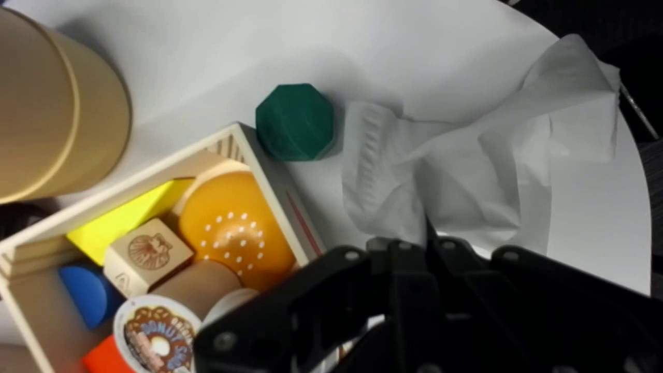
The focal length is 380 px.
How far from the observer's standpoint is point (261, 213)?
0.201 metres

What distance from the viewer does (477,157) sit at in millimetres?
172

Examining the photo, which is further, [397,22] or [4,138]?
[397,22]

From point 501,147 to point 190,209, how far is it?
16.2 centimetres

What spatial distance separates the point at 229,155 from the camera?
7.26 inches

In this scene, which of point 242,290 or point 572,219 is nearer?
point 242,290

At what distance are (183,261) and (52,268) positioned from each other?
69mm

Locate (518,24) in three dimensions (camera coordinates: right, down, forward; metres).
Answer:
(0.100, -0.089, 0.208)

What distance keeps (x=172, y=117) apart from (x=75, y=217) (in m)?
0.075

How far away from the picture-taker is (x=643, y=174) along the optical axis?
0.212 meters

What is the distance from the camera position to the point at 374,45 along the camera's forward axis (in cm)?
21.3

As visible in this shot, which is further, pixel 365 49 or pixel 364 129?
pixel 365 49

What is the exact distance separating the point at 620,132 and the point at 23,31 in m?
0.298

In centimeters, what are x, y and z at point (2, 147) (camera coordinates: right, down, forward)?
(-13.0, -1.6, 14.9)

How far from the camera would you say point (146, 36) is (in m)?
0.218

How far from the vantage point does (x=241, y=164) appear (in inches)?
8.64

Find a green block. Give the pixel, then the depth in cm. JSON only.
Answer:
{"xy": [295, 122], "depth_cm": 17.3}

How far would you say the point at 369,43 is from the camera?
213mm

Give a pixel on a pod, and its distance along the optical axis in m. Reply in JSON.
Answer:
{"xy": [157, 334], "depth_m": 0.164}
